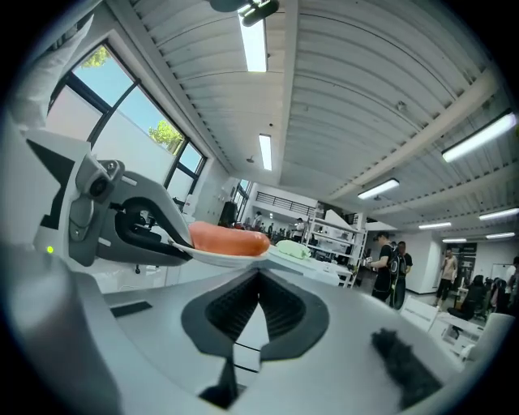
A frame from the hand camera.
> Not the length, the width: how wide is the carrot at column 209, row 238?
About 0.023m
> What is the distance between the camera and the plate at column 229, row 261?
About 0.100m
